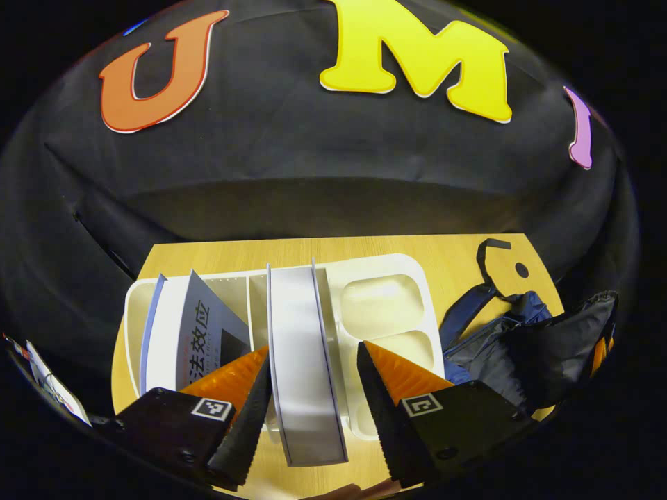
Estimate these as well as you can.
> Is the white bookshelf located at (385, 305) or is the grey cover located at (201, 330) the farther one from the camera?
The white bookshelf.
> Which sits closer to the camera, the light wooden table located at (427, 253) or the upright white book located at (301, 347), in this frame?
The upright white book.
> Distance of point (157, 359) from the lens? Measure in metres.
0.090m.
